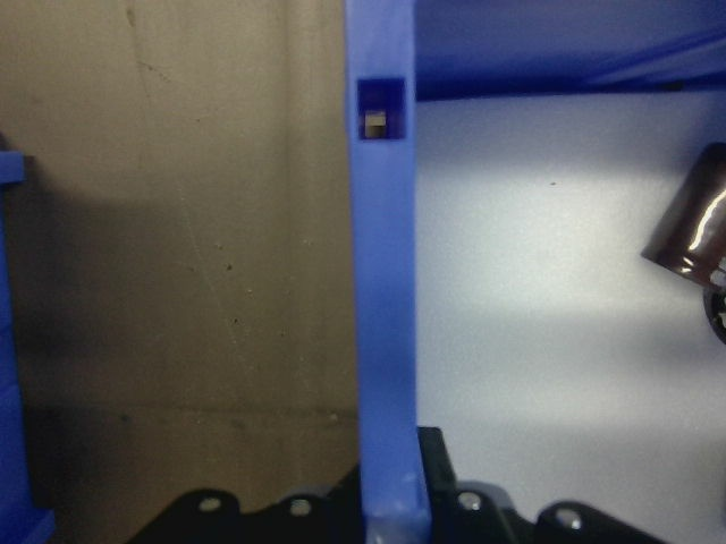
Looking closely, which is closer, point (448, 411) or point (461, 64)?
point (461, 64)

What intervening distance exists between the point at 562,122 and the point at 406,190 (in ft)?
0.542

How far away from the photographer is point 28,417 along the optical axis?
27.1cm

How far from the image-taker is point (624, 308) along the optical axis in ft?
0.806

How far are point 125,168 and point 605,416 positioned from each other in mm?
258

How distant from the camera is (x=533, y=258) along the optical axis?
242 mm

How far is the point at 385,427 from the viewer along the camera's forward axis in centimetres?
10.2

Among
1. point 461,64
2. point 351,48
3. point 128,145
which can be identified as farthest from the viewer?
point 128,145

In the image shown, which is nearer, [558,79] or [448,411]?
[558,79]

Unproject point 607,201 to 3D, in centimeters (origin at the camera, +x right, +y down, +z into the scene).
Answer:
(10.7, -3.1, 23.4)

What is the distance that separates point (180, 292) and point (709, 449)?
0.272 meters

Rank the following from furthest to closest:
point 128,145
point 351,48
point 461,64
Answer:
point 128,145 > point 461,64 > point 351,48

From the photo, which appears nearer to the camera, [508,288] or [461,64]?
[461,64]

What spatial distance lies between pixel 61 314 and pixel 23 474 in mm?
87

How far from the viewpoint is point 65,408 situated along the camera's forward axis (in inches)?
10.59

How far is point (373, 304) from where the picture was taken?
9.5 centimetres

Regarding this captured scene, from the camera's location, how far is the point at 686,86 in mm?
222

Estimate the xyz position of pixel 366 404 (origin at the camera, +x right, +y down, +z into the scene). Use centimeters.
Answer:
(0.0, 2.5, 10.0)

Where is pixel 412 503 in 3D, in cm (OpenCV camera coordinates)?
(0.9, 4.6, 10.4)

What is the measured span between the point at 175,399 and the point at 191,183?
0.360 feet

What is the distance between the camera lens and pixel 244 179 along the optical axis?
23.8 centimetres

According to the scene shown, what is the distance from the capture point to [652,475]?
265 millimetres

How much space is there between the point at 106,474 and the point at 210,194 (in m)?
0.162
